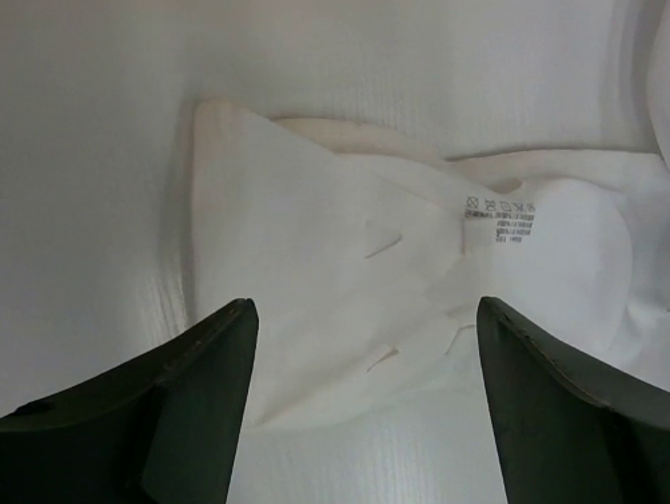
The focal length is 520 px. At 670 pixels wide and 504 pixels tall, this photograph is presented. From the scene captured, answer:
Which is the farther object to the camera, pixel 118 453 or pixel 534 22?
pixel 534 22

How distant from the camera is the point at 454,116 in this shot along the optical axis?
267 millimetres

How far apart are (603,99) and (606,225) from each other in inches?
3.08

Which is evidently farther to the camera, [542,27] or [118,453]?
[542,27]

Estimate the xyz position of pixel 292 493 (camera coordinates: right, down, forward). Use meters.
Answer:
(-0.022, 0.129, 0.280)

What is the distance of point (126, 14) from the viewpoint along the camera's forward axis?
201 millimetres

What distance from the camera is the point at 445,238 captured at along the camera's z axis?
0.847 ft

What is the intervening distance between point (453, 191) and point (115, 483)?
0.213 metres

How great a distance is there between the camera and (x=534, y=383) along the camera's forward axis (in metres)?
0.097

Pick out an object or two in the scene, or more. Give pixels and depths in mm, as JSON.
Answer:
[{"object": "bra", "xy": [369, 258], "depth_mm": 235}]

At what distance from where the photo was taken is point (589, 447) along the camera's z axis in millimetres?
73

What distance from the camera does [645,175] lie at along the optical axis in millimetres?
333

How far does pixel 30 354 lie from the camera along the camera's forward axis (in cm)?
21.5

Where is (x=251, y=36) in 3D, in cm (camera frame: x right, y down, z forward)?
(-3.5, -9.1, 22.0)

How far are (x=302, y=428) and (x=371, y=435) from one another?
0.054 meters

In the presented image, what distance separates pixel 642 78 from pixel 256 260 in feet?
0.866

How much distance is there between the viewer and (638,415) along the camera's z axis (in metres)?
0.066

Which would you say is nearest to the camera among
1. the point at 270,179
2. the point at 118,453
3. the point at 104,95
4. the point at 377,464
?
the point at 118,453
